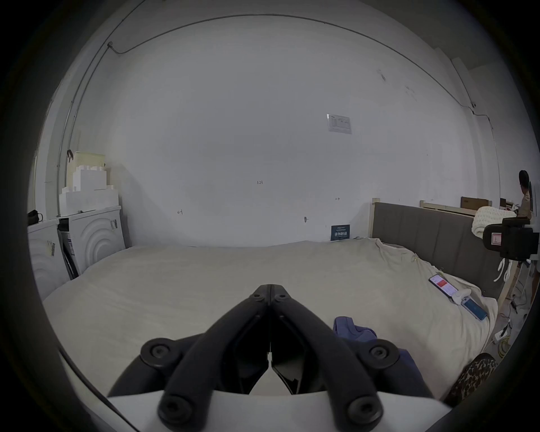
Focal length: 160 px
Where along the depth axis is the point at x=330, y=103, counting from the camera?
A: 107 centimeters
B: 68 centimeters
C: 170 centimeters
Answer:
A: 107 centimeters
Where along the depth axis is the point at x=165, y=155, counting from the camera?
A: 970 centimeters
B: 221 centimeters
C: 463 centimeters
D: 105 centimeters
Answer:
D: 105 centimeters
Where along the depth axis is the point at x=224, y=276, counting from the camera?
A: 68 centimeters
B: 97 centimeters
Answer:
A: 68 centimeters
